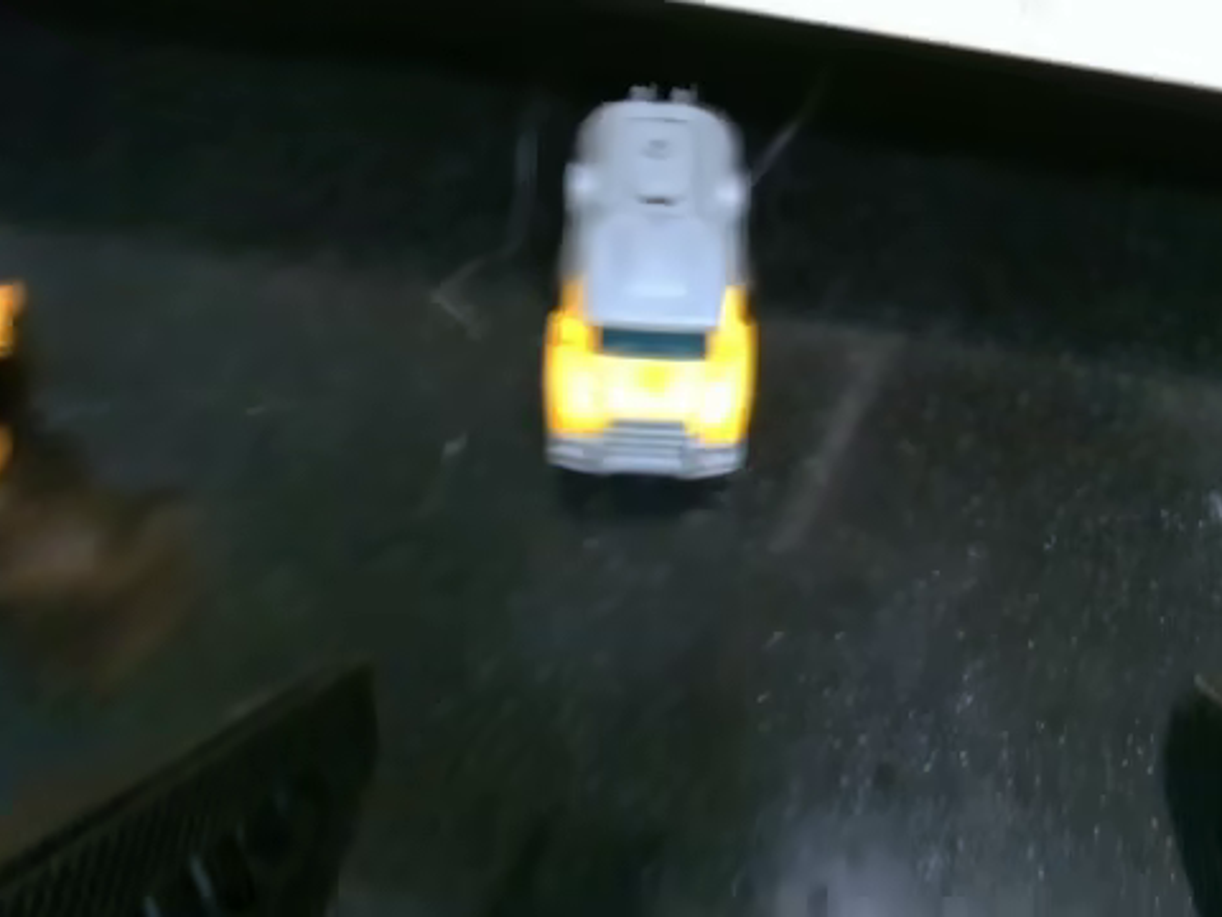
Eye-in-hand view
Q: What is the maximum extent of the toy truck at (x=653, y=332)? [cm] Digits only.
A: 11.2
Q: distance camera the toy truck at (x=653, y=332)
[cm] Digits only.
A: 22.8
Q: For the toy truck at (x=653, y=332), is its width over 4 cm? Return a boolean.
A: true
